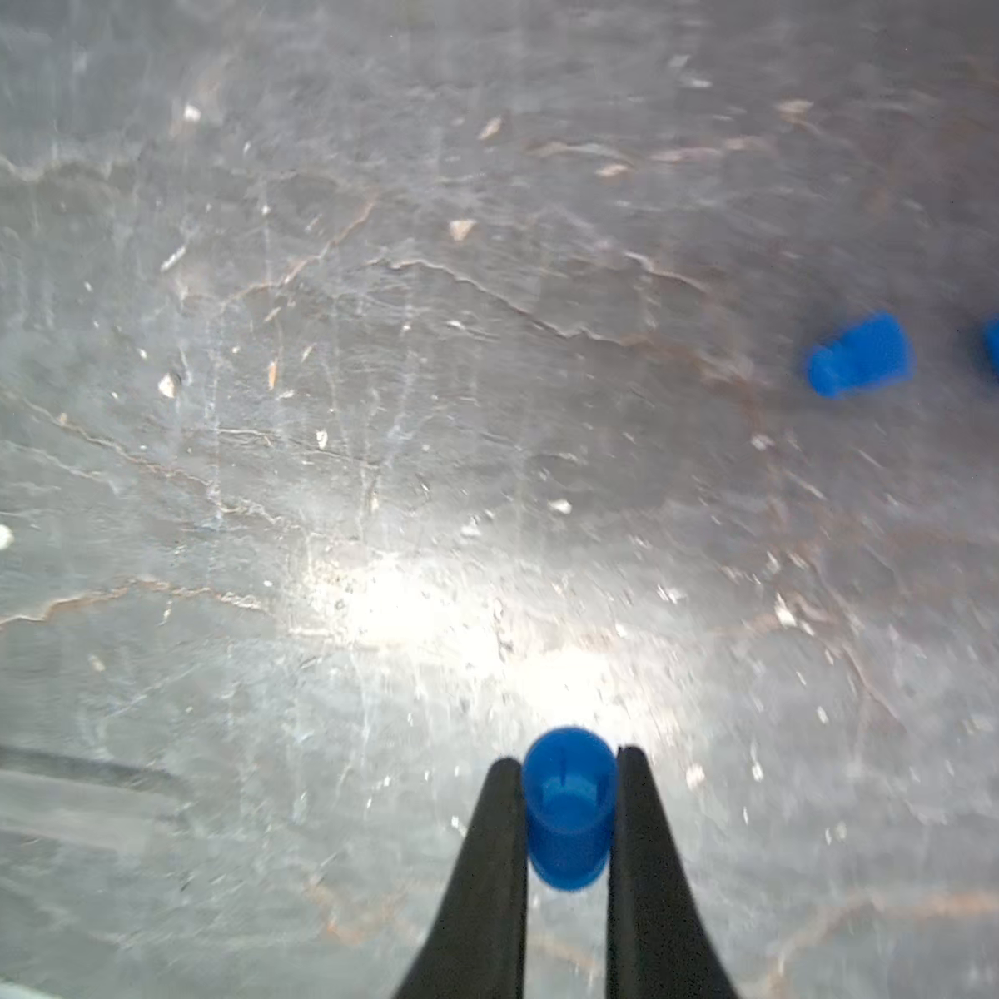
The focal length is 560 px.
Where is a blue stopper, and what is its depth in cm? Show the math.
Location: (586, 796)
Edges: (526, 808), (613, 808)
Size in pixels = 613 - 526 = 87 px
True size: about 1.3 cm
Distance = focal length * true size / size in pixels = 560 * 1.3 / 87 = 8.4 cm
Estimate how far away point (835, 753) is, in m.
0.169
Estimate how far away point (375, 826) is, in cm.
18.1
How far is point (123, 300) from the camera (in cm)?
15.8
